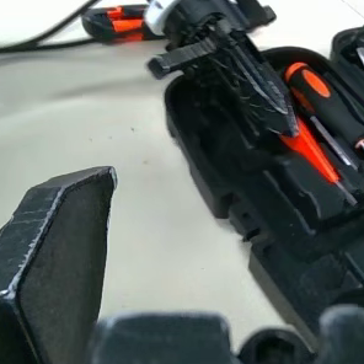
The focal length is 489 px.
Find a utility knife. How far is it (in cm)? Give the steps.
Location: (118, 21)
Endpoints: (116, 6), (119, 42)
Span in pixels = sqrt((119 - 116)^2 + (42 - 6)^2) = 36 px
True span ≈ 2.8 cm
Depth = focal length * true span / span in pixels = 489 * 2.8 / 36 = 38.0 cm
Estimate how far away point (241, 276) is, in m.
0.265
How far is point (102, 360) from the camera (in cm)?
4.8
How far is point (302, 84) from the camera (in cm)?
34.5
